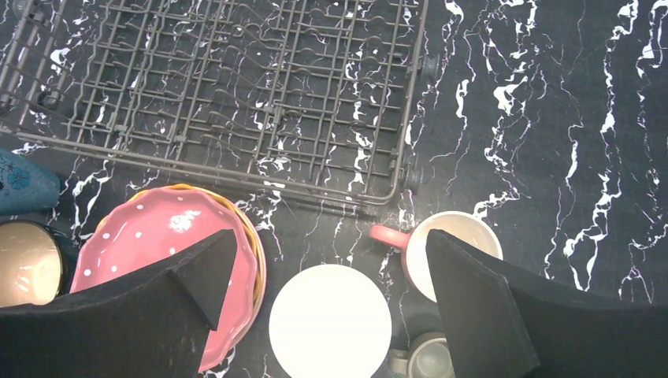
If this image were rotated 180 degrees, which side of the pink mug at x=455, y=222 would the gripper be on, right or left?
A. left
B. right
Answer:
B. right
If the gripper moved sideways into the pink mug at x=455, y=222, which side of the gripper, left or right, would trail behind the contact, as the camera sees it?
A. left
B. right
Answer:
A. left
